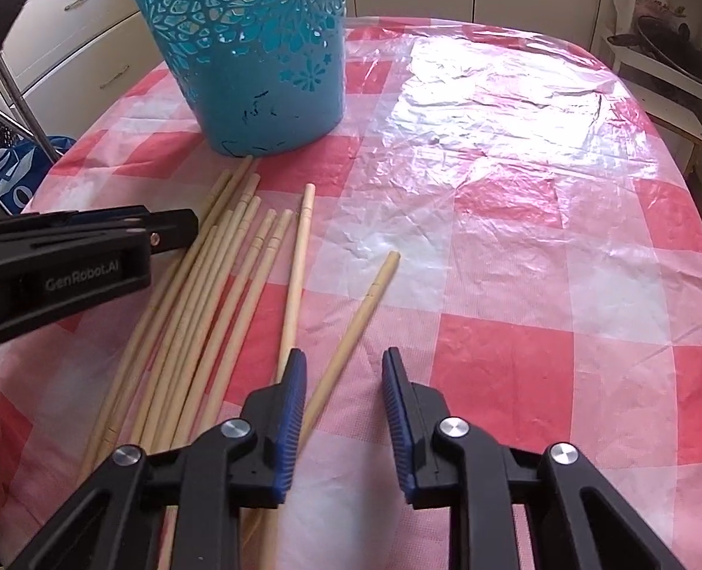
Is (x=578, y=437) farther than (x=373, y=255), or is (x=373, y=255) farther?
(x=373, y=255)

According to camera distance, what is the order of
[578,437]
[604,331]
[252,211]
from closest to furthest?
[578,437]
[604,331]
[252,211]

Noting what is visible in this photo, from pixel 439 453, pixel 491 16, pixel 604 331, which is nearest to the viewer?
pixel 439 453

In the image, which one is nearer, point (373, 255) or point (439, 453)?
point (439, 453)

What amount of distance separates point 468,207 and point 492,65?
17.5 cm

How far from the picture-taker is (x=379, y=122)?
0.700 feet

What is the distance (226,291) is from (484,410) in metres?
0.116

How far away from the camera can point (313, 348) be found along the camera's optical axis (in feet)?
0.448

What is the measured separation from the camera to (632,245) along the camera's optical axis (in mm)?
144

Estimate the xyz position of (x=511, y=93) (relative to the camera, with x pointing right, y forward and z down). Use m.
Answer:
(0.120, 0.222, -0.140)

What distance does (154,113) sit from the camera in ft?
0.833

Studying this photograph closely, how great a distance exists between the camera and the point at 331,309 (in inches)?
5.73

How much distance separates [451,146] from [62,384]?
24.8cm

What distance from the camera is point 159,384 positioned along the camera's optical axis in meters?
0.131

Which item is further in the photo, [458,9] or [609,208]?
[458,9]

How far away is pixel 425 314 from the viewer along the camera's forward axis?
0.461 ft

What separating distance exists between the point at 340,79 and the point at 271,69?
54 millimetres

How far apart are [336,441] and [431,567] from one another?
0.186ft

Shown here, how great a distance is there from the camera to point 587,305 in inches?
5.21

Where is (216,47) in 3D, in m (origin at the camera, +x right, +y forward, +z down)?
(-0.065, 0.138, -0.114)

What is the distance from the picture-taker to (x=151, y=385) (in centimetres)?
13.1

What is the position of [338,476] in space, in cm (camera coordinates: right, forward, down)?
(-0.4, 11.0, 6.5)

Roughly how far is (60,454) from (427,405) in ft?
0.531
